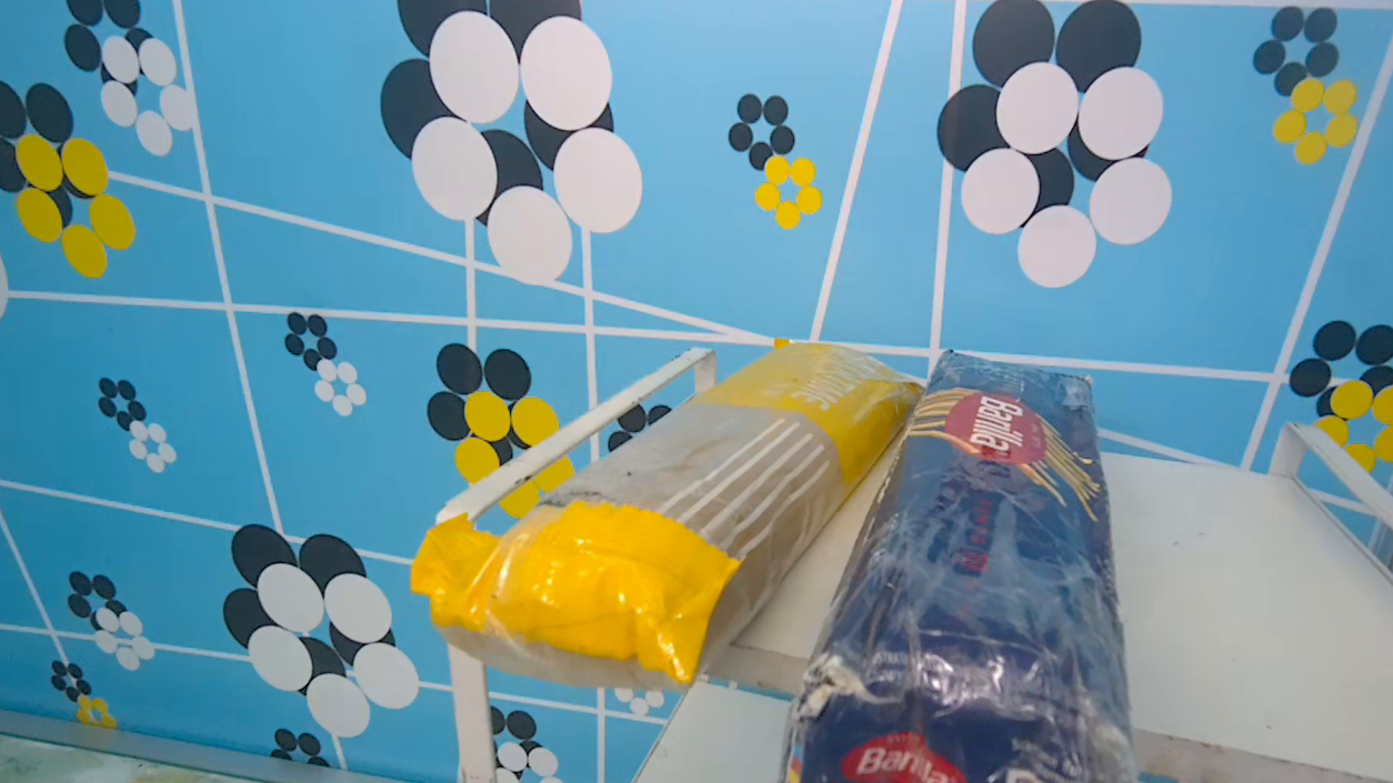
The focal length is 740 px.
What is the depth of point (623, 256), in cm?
45.8
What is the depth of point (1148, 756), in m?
0.181
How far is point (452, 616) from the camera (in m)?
0.176
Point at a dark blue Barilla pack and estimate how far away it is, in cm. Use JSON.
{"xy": [960, 738], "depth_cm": 13.0}
